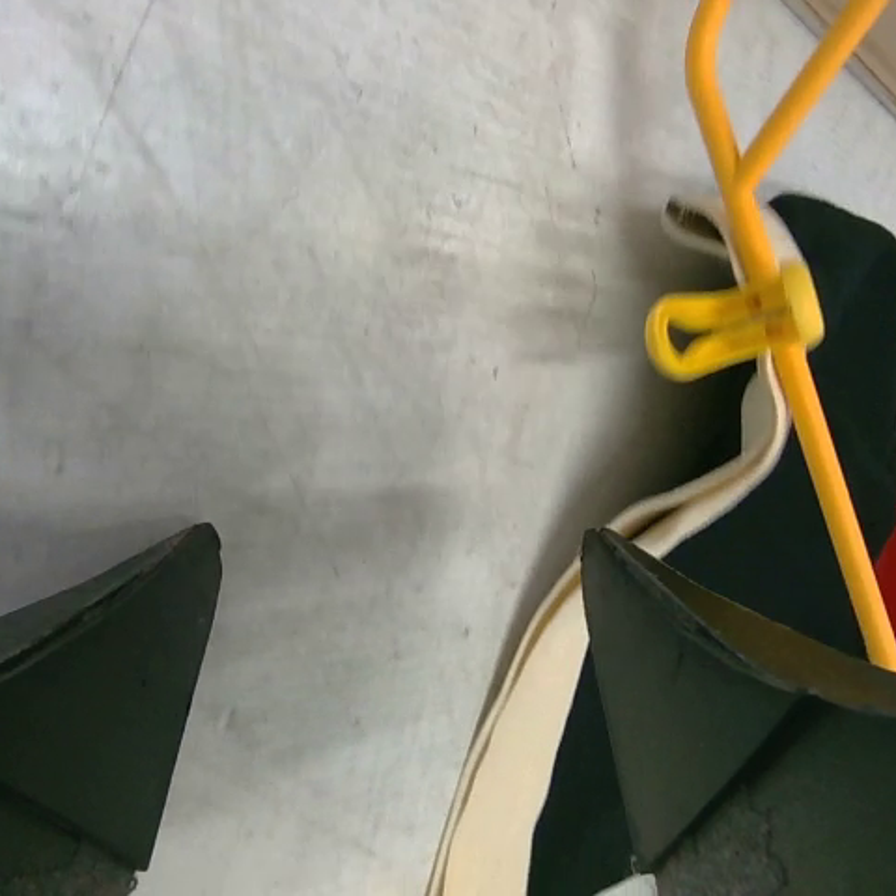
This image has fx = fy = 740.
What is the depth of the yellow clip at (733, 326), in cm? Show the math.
True size ~ 1.8 cm
Endpoints: (724, 291), (742, 361)
Apparent size = sqrt((742 - 724)**2 + (361 - 291)**2) = 72 px
Depth = focal length * true size / apparent size = 740 * 1.8 / 72 = 18.5 cm
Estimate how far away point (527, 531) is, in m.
0.214
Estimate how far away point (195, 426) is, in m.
0.146
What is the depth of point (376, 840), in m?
0.207
